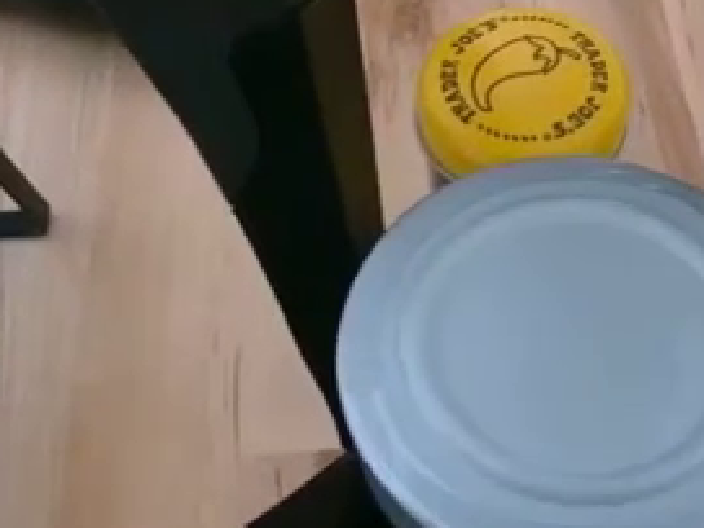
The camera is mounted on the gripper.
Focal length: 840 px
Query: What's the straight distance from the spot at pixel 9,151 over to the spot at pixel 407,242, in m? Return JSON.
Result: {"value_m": 0.298}
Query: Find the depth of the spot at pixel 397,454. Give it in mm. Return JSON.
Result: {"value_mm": 71}
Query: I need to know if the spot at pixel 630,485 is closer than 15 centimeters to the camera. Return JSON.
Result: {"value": true}
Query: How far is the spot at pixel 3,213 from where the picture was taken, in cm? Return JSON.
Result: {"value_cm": 32.9}
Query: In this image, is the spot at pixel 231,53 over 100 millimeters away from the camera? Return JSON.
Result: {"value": false}
